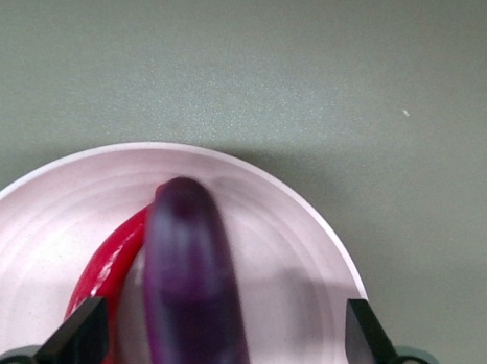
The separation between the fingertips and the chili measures 56 millimetres.
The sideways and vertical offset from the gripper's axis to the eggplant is 13 millimetres to the left and 8 millimetres up.
